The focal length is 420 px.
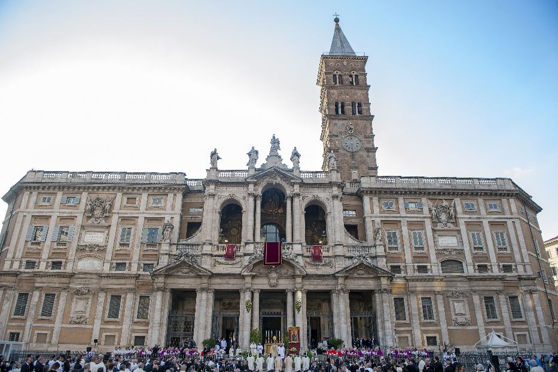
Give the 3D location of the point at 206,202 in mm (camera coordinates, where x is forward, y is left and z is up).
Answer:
(42531, 7422, -1673)

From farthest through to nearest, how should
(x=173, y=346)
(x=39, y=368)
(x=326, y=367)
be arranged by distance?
(x=173, y=346), (x=326, y=367), (x=39, y=368)

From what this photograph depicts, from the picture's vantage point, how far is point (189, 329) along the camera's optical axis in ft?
131

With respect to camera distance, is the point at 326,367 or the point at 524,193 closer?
the point at 326,367

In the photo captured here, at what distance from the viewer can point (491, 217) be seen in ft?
147

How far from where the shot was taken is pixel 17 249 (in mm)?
42188

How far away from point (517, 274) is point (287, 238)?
23494 millimetres

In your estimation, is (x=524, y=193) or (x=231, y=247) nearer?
(x=231, y=247)

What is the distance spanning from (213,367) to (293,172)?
27.0 m

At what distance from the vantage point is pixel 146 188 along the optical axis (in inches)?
1763

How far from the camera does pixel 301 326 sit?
1465 inches

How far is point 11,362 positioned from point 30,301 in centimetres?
1860

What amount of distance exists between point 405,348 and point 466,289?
913 cm

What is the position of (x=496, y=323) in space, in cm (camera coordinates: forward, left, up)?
(4022, -2094, -1326)

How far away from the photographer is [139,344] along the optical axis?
38750 mm

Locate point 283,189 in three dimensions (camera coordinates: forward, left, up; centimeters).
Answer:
(4344, -50, -40)

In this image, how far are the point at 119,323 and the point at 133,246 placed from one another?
7.44 m

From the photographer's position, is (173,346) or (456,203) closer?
(173,346)

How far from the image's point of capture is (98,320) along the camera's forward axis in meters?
39.4

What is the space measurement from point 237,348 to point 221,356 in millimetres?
7623

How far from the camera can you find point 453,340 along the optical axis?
39.4m

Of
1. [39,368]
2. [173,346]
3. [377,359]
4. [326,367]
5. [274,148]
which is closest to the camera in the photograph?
[39,368]

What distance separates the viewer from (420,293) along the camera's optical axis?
41.0 m
